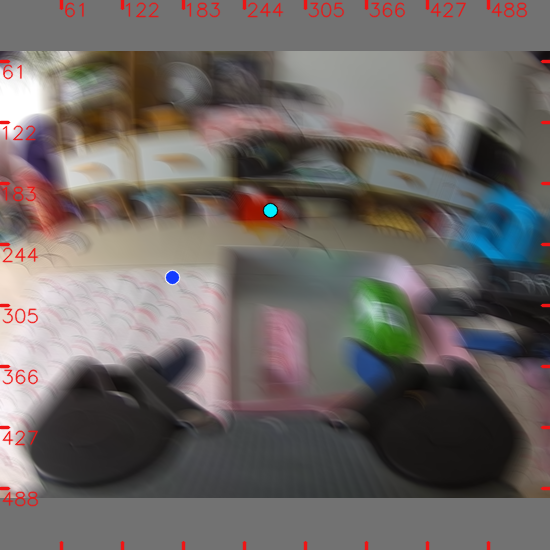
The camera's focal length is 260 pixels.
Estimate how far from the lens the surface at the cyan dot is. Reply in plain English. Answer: The surface at the cyan dot sits about 1016 millimetres away.
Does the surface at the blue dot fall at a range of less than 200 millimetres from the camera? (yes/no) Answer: No
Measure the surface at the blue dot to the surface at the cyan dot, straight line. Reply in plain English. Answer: ~764 millimetres
